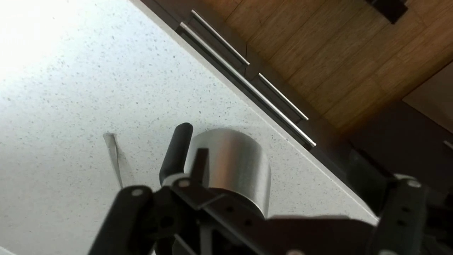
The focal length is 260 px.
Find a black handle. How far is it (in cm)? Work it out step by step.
Location: (177, 152)
Edges: (166, 151), (186, 157)
Span in pixels = √((186 - 166)² + (157 - 151)²) = 21 px
Physical span ≈ 2.5 cm
Depth = focal length × physical span / span in pixels = 260 × 2.5 / 21 = 31.0 cm
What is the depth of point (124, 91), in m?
0.404
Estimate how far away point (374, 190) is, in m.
0.131
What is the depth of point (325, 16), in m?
1.120
